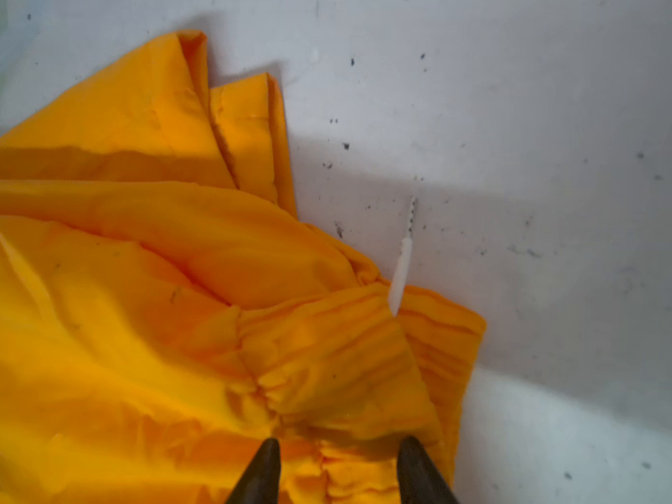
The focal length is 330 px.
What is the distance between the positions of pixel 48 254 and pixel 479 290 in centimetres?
15.4

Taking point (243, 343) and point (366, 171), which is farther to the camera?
point (366, 171)

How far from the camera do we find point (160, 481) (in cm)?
12.4

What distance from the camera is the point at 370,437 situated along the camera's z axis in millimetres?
94

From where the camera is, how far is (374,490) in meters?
0.097

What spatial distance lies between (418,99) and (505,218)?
1.98 inches

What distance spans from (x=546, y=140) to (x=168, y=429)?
0.165 metres

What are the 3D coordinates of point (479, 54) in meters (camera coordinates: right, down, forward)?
(0.049, -0.062, 0.113)

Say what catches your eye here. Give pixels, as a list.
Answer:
- white drawstring [401,265]

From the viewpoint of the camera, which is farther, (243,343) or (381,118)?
(381,118)

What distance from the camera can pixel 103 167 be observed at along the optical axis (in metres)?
0.150

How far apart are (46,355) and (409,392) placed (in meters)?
0.144

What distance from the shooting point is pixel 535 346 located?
111 millimetres

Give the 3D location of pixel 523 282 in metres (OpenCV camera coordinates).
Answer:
(0.065, 0.010, 0.111)

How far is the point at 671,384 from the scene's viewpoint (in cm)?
9.9

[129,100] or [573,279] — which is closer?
[573,279]

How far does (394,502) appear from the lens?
9.5 centimetres

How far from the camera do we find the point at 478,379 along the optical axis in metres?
0.118
